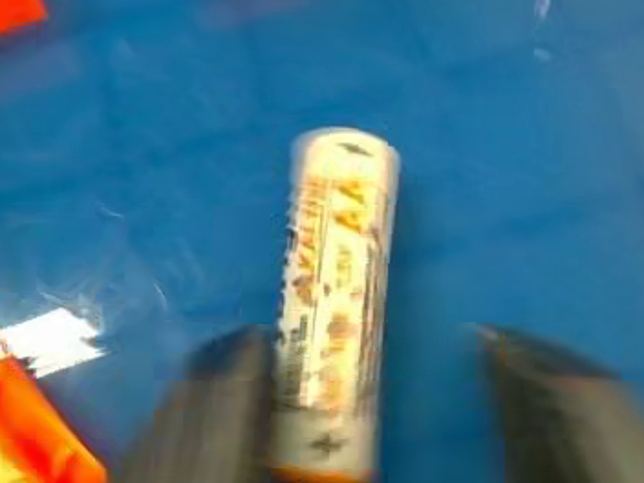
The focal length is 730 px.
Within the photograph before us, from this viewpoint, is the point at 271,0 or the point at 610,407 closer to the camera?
the point at 610,407

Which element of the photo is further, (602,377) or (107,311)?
(107,311)

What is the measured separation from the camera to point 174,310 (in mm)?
113

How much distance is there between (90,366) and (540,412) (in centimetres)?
6.8

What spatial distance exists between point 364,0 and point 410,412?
0.241ft

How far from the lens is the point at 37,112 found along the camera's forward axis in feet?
0.409

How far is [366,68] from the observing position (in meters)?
0.129

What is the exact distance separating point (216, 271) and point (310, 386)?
2.9 cm

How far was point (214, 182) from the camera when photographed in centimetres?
12.1

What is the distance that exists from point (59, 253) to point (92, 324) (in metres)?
0.014

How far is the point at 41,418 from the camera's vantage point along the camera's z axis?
0.090m

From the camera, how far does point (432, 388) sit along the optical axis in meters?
0.108

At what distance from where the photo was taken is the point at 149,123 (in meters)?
0.124

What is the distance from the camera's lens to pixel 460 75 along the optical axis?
12.9cm

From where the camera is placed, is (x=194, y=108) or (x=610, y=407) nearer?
(x=610, y=407)

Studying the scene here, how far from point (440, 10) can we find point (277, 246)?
5.3cm

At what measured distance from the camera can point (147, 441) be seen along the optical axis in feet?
0.234

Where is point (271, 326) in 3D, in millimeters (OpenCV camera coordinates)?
(-8, 13, 113)

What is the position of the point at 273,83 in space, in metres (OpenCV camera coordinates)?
(-0.009, -0.027, 0.127)

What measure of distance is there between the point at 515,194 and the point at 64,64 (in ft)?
0.266

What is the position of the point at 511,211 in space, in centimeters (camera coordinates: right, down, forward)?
(3.0, -0.5, 12.0)
